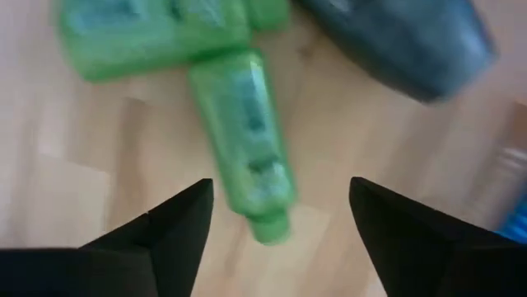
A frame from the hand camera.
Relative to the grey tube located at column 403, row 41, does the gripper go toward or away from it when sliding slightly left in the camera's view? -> Away from
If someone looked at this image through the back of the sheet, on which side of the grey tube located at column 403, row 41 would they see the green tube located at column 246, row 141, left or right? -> Right
